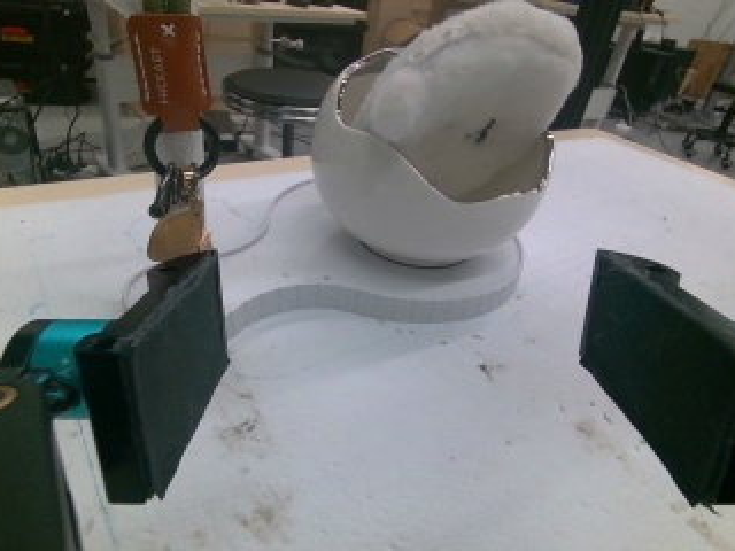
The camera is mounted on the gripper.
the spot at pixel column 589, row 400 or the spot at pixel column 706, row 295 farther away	the spot at pixel column 706, row 295
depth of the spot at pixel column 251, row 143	80.1 inches
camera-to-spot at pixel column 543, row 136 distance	11.2 inches
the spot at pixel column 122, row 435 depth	2.7 inches
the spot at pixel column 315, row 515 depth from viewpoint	6.6 inches
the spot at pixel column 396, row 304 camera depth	10.3 inches
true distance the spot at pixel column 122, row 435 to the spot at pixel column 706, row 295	14.9 inches
